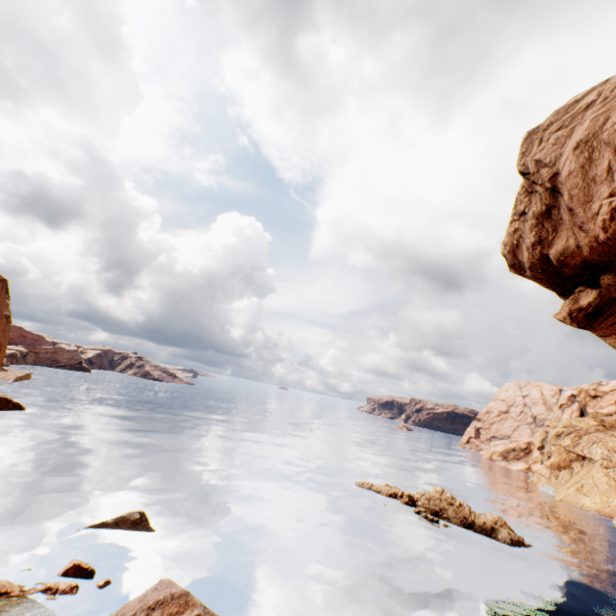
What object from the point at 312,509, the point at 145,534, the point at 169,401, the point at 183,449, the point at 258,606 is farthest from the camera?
the point at 169,401

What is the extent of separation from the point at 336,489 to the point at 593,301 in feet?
99.4

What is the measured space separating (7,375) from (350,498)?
75.1m

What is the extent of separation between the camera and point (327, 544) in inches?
882

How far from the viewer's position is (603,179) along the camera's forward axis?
49.6 ft

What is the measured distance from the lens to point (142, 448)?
36.6 metres

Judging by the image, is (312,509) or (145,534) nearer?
(145,534)

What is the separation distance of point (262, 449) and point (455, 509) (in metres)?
27.0

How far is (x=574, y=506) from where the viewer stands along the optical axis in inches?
1972

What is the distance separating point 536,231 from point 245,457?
4014 cm

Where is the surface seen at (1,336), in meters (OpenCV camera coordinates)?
(-48.99, 4.54, 49.22)

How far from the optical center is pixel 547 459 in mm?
66500

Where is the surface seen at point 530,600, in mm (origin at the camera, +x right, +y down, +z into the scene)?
(14650, 19206, 20250)

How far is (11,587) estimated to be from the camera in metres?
13.1

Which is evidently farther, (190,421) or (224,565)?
(190,421)

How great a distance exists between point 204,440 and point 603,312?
4736 cm

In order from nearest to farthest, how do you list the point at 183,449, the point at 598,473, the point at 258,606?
1. the point at 258,606
2. the point at 183,449
3. the point at 598,473

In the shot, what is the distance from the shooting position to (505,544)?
28.9 meters

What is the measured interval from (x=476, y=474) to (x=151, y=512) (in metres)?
63.7

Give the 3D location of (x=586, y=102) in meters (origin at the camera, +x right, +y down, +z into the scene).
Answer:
(17.23, -12.71, 19.05)

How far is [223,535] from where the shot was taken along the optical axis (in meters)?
20.8

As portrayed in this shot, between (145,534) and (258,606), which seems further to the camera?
(145,534)

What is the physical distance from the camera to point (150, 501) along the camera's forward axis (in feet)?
77.3
